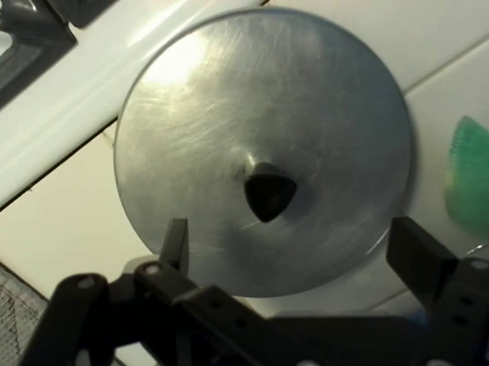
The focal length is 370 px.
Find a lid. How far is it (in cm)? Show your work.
Position in the image: (262, 153)
Edges: (146, 67), (382, 235)
Apparent size = sqrt((382 - 146)^2 + (235 - 67)^2) = 290 px
Physical size ≈ 15.4 cm
Depth = focal length * physical size / apparent size = 370 * 15.4 / 290 = 19.6 cm
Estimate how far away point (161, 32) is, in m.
0.200
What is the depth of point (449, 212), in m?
0.180
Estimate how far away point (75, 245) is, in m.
0.241
